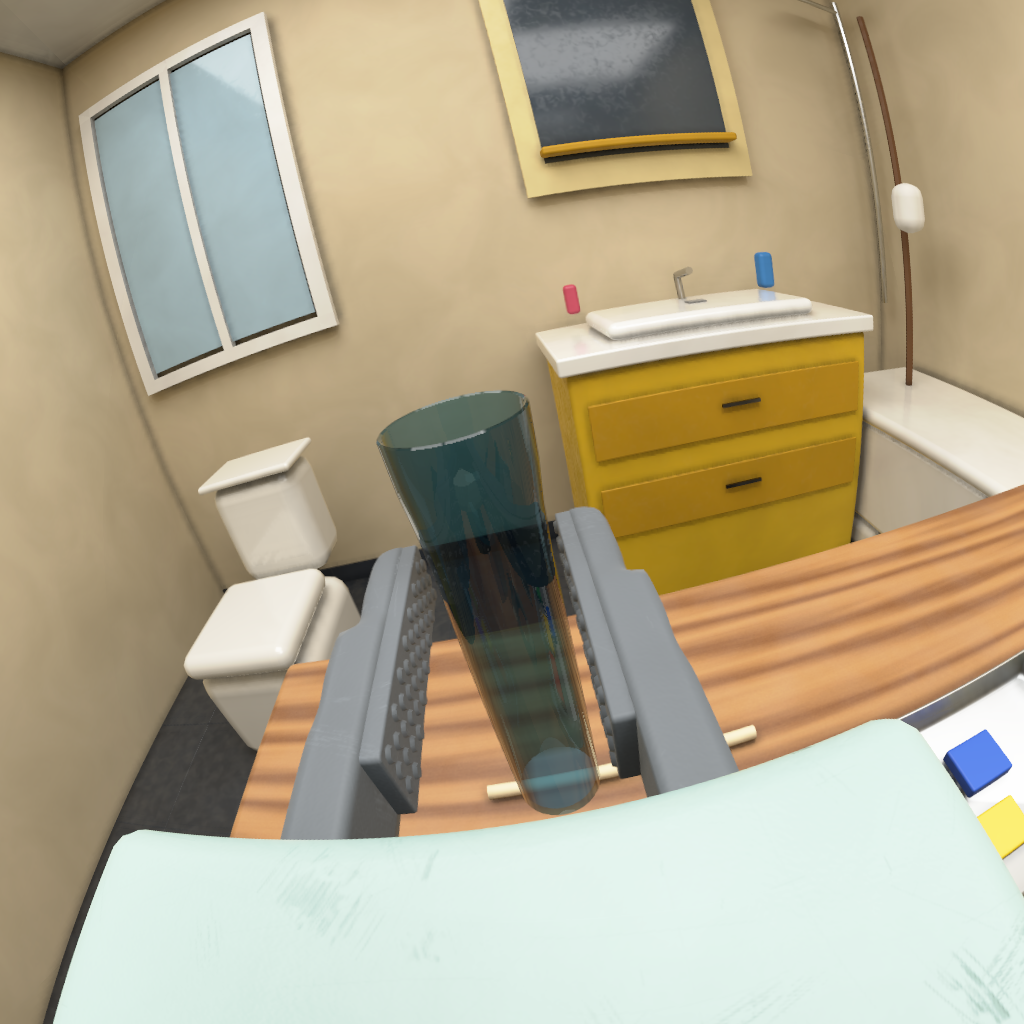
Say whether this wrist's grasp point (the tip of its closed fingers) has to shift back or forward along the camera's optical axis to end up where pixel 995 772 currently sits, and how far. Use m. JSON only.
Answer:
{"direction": "forward", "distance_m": 0.056}

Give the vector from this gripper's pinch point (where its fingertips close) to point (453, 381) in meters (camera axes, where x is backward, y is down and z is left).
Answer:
(-1.713, -0.479, 0.208)

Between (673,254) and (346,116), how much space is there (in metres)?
1.27

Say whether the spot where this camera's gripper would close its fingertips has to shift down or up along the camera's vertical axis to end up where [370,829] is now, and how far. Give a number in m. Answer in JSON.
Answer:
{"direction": "down", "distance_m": 0.041}

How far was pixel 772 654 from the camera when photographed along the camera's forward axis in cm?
35.8

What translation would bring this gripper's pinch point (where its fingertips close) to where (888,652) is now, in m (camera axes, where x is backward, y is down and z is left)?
(-0.185, 0.105, -0.297)

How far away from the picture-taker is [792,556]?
5.257 feet

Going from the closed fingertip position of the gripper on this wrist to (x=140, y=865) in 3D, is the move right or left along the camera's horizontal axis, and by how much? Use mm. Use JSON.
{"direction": "left", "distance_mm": 33}

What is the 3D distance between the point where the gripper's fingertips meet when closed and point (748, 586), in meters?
0.38

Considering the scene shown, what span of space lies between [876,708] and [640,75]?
1.93 metres

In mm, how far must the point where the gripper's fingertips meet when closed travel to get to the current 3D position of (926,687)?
362

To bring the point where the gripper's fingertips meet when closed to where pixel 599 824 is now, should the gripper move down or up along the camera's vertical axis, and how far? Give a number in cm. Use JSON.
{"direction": "down", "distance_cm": 2.2}

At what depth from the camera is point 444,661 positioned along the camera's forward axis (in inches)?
17.28

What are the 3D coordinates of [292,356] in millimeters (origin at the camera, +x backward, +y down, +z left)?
(-1758, -577, 815)

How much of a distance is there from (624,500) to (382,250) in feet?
3.85

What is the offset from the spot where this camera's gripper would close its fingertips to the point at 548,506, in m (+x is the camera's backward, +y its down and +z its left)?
(-1.969, -0.026, -0.153)

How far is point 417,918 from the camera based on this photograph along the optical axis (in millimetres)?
31

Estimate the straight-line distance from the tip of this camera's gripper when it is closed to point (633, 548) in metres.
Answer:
1.46

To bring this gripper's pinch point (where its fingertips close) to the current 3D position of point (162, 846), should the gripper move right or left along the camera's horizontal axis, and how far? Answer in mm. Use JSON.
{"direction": "left", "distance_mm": 31}

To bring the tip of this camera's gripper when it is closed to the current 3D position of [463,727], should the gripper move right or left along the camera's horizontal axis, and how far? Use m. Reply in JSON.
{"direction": "left", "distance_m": 0.031}
